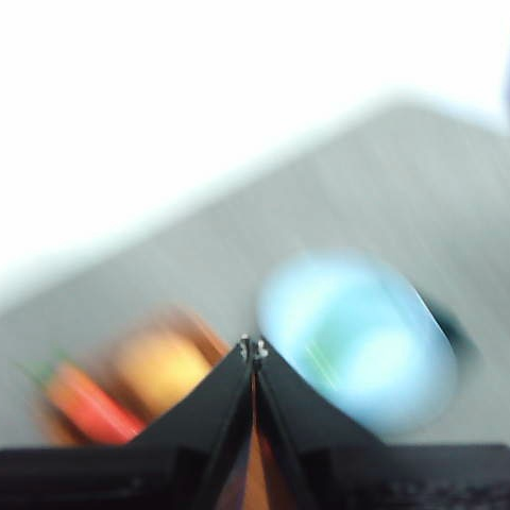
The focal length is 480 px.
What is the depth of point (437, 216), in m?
0.753
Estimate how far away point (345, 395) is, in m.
0.533
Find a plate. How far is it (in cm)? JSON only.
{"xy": [356, 341], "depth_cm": 58.6}
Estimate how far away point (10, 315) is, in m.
0.656
